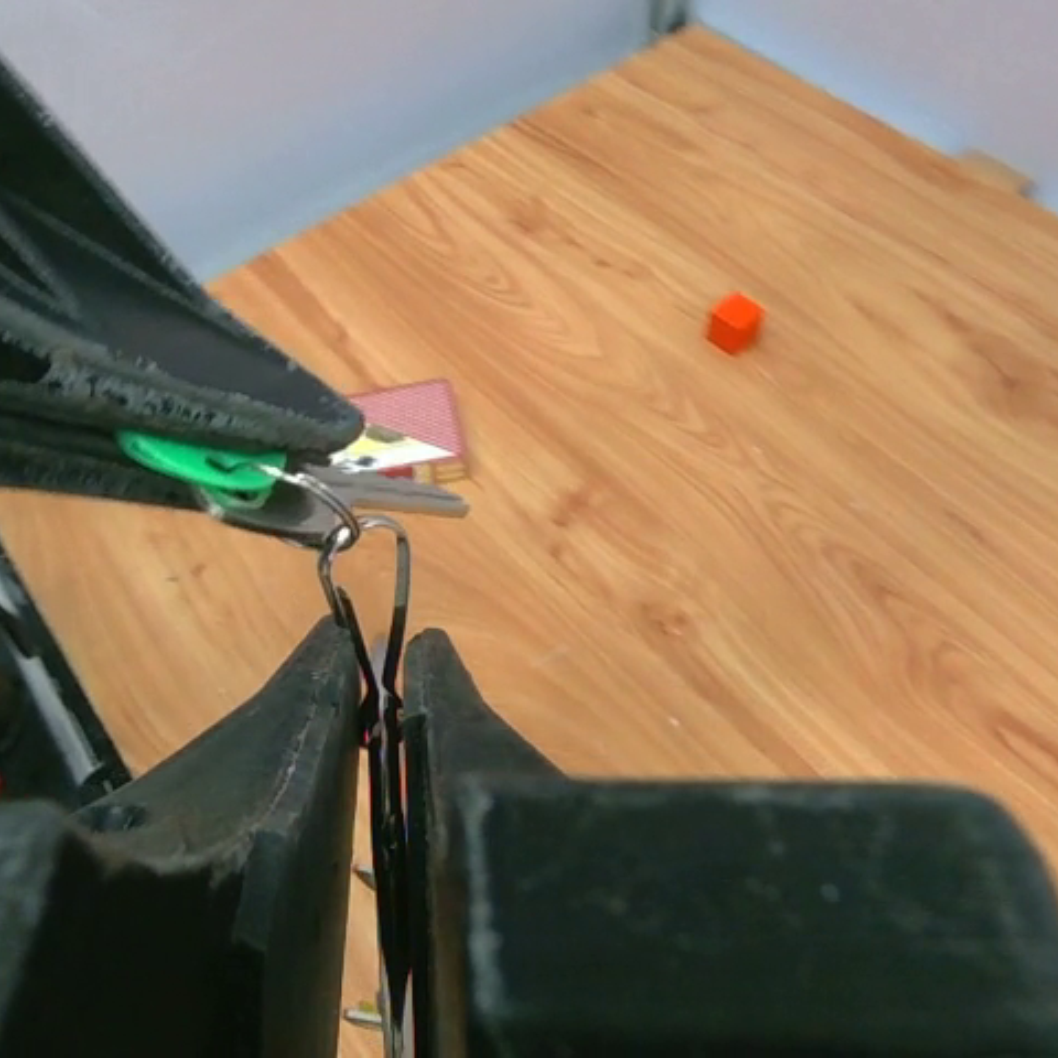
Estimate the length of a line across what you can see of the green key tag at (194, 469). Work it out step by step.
Physical size ≈ 1.6 cm
Edge pixels: (138, 462), (273, 481)
Apparent size = √((273 − 138)² + (481 − 462)²) = 136 px
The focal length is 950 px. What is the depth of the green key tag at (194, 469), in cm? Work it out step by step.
Depth = focal length × physical size / apparent size = 950 × 1.6 / 136 = 11.2 cm
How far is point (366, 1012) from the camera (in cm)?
6.0
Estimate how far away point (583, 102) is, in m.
0.775
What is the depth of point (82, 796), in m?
0.478
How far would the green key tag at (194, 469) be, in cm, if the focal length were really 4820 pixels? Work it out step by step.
Depth = focal length × physical size / apparent size = 4820 × 1.6 / 136 = 56.7 cm
